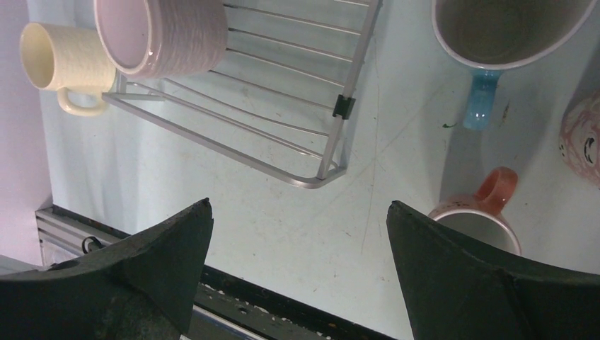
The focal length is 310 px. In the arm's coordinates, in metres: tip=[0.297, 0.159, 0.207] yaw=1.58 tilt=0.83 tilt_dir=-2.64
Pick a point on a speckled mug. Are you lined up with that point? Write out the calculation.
Speckled mug: pixel (580, 127)
Spot straight below the gripper: (386, 155)
Error right in the picture ≈ 0.143 m
Error up in the picture ≈ 0.036 m
Picture right, in the arm's axes = (cos(yaw), sin(yaw)) = (cos(1.58), sin(1.58)) = (-0.009, 1.000)
Picture up, in the arm's axes = (-sin(yaw), cos(yaw)) = (-1.000, -0.009)
Move = error right * picture right + error up * picture up = 0.143 * (-0.009, 1.000) + 0.036 * (-1.000, -0.009) = (-0.037, 0.143) m
New position = tip + move = (0.297, 0.159) + (-0.037, 0.143) = (0.260, 0.302) m
Distance to move = sqrt((-0.037)^2 + 0.143^2) = 0.148 m
Lined up (within 0.02 m)? 0.148 >= 0.02, so no
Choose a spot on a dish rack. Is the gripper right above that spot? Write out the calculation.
Dish rack: pixel (313, 182)
Spot straight below the gripper: (386, 155)
Error right in the picture ≈ -0.045 m
Error up in the picture ≈ -0.017 m
Picture right, in the arm's axes = (cos(yaw), sin(yaw)) = (cos(1.58), sin(1.58)) = (-0.009, 1.000)
Picture up, in the arm's axes = (-sin(yaw), cos(yaw)) = (-1.000, -0.009)
Move = error right * picture right + error up * picture up = -0.045 * (-0.009, 1.000) + (-0.017) * (-1.000, -0.009) = (0.017, -0.045) m
New position = tip + move = (0.297, 0.159) + (0.017, -0.045) = (0.314, 0.114) m
Distance to move = sqrt(0.017^2 + (-0.045)^2) = 0.048 m
Lined up (within 0.02 m)? 0.048 >= 0.02, so no
